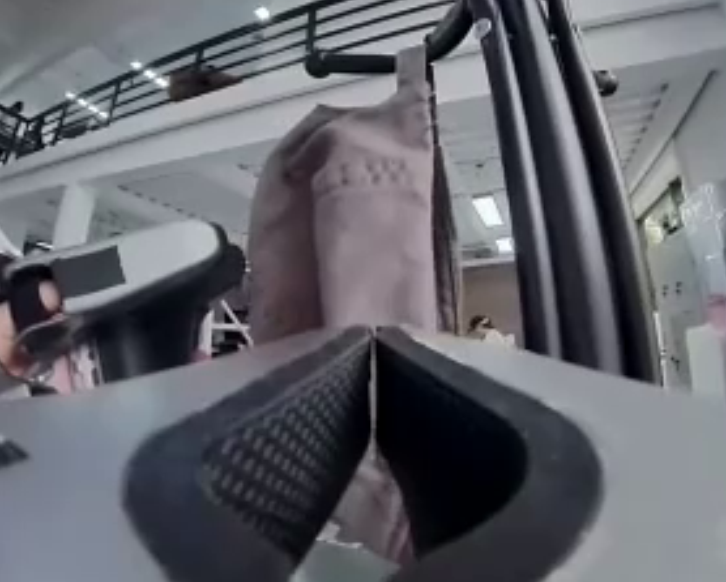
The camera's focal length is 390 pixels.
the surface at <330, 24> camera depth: 254.9 cm
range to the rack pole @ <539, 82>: 15.9 cm
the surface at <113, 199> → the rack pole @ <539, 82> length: 555.4 cm
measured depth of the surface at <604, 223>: 16.0 cm
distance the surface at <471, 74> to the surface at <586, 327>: 213.9 cm
